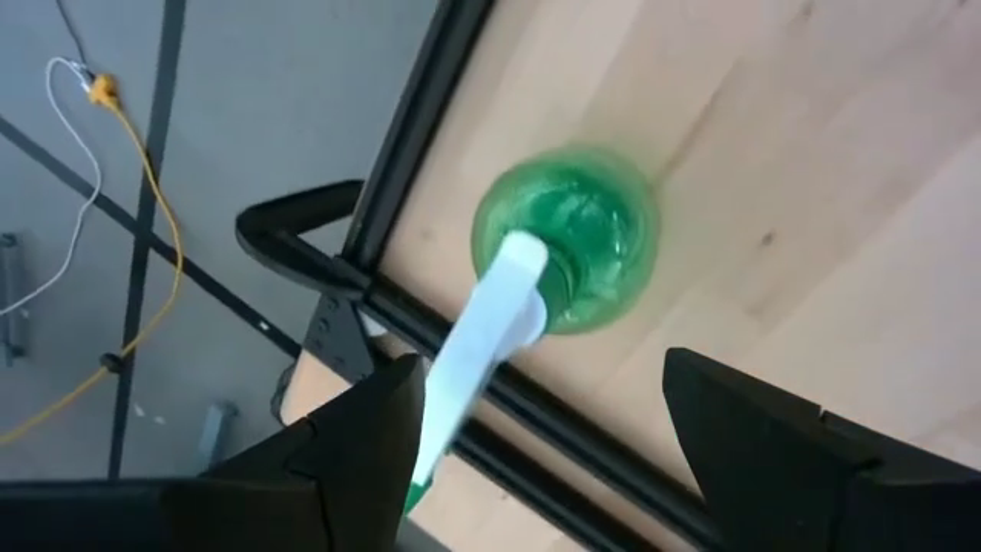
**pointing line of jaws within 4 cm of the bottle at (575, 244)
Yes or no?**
yes

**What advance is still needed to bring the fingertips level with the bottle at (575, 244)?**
0.095 m

